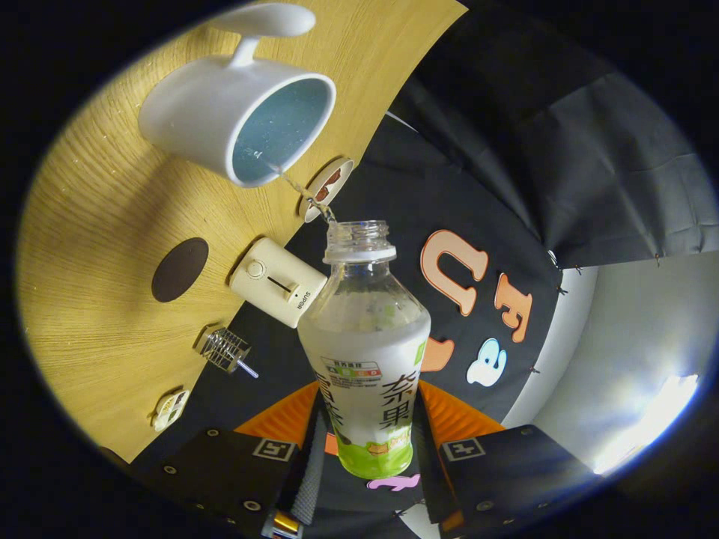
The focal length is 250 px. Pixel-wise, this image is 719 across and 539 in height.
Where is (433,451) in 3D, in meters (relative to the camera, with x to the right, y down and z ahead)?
(0.026, 0.077, 0.063)

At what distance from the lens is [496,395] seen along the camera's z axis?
33.53 inches

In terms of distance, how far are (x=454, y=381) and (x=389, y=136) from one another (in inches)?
44.17

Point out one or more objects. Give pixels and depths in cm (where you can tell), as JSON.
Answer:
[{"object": "white mug", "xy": [208, 112]}, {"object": "thin clear stream", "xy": [298, 188]}, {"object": "small round dish", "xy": [327, 186]}, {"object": "cream boxy appliance", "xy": [277, 281], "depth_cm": 39.4}, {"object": "wooden table", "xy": [95, 247]}, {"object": "clear plastic bottle", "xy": [365, 329]}]

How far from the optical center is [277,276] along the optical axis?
15.52 inches

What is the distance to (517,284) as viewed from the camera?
0.951m

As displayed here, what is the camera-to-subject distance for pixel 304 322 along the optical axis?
0.095m

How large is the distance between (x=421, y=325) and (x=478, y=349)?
0.918m

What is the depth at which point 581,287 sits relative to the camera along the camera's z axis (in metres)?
1.373

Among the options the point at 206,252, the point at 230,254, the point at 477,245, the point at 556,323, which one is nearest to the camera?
the point at 206,252

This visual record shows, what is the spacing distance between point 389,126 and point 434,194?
0.399m

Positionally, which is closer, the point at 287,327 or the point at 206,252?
the point at 206,252

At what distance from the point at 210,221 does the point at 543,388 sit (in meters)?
2.203

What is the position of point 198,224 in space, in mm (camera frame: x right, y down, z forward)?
(-175, -58, 222)

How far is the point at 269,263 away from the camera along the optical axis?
1.284ft

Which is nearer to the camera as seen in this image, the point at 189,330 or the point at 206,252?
the point at 206,252

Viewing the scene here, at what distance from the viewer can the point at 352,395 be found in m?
0.091

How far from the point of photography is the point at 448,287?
81.4 cm
